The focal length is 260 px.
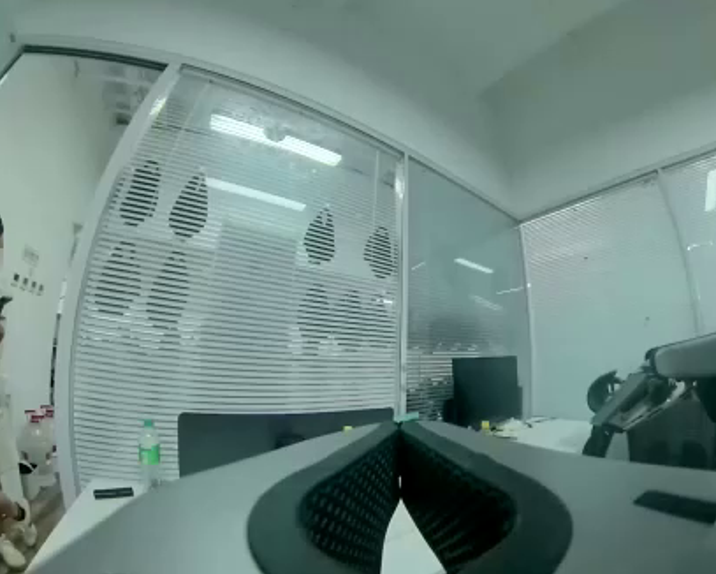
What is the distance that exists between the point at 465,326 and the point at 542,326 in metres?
0.788

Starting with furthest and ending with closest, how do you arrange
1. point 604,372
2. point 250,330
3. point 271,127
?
point 604,372
point 271,127
point 250,330

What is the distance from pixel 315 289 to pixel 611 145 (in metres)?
2.252

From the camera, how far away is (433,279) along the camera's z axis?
136.0 centimetres

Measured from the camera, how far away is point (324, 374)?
1001 millimetres

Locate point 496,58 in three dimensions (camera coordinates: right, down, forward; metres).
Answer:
(1.167, -2.063, 1.745)

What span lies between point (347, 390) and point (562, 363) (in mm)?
1533

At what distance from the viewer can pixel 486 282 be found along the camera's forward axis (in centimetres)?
158.9

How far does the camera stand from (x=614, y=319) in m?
1.227

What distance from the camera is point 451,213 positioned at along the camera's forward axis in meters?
1.536

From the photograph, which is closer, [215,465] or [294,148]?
[215,465]

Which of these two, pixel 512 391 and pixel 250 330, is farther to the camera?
pixel 512 391

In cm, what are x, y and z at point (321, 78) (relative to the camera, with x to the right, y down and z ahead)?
(-22.0, -109.4, 120.3)

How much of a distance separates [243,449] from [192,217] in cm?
79.6

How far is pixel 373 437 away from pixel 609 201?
221.2 centimetres

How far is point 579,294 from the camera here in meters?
1.457

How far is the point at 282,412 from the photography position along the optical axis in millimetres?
831

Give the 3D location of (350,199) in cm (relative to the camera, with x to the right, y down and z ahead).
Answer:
(-3.7, -40.7, 121.2)

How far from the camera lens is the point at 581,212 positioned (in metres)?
1.498

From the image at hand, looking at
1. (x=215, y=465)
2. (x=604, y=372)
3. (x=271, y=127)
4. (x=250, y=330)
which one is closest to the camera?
(x=215, y=465)

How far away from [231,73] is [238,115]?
21.7 centimetres

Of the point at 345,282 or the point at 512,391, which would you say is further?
the point at 512,391

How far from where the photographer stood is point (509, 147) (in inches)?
80.29
